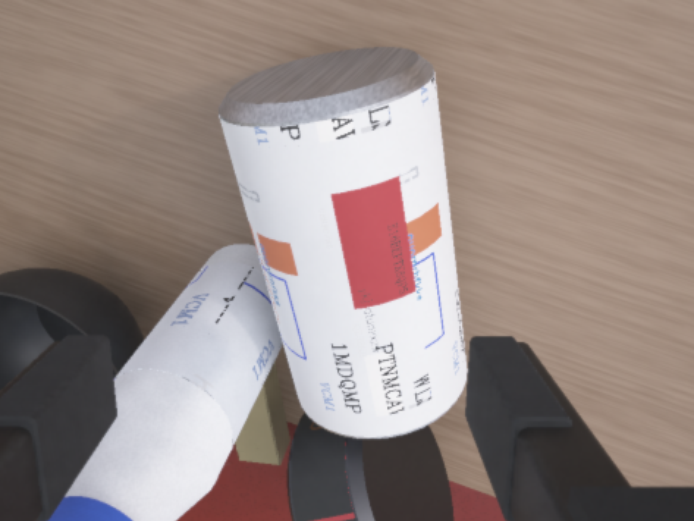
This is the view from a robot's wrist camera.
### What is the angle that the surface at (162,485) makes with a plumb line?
Around 20°

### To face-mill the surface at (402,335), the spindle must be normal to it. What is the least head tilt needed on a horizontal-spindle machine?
Around 57°

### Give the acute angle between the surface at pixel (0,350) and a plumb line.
Around 25°

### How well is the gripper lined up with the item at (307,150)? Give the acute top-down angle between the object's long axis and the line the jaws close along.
Around 79°

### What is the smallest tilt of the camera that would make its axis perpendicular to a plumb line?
Around 57°

